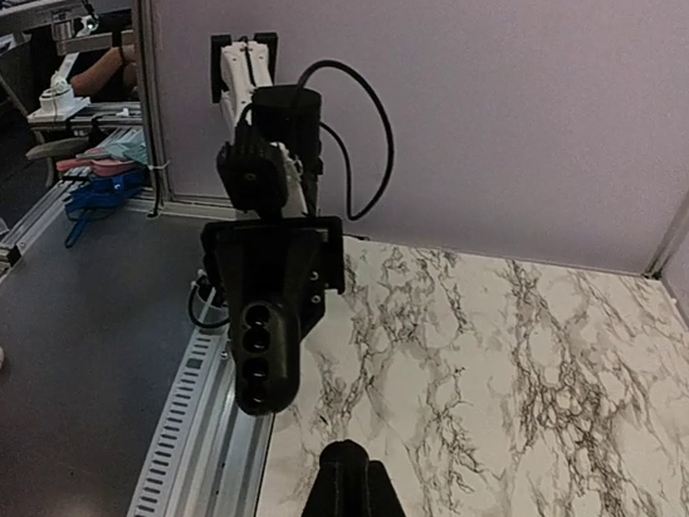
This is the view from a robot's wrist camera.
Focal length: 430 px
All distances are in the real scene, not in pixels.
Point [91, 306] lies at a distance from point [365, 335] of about thirty-nine centimetres.
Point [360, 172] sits seventy-two centimetres from the camera.
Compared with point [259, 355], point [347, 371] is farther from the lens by twenty-nine centimetres.
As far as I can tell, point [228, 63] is fifty centimetres from the camera.
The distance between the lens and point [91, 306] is fifty-five centimetres.
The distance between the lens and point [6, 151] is two hundred fifty-one centimetres.
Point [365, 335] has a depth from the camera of fifty-seven centimetres.
